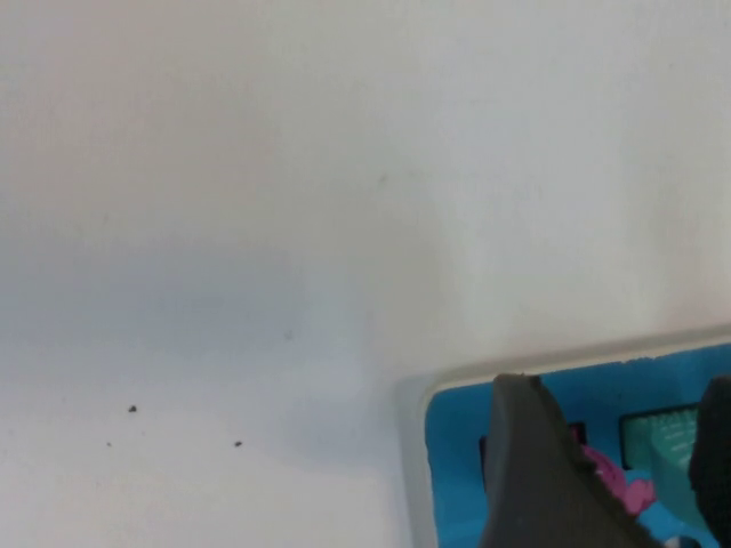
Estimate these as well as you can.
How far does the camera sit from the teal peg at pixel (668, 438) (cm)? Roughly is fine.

15 centimetres

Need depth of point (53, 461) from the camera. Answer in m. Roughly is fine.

0.16 metres

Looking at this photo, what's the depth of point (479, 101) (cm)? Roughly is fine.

15 centimetres

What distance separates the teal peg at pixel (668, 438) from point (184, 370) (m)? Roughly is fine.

0.11 metres

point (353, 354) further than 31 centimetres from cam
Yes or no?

no

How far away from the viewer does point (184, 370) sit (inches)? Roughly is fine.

6 inches

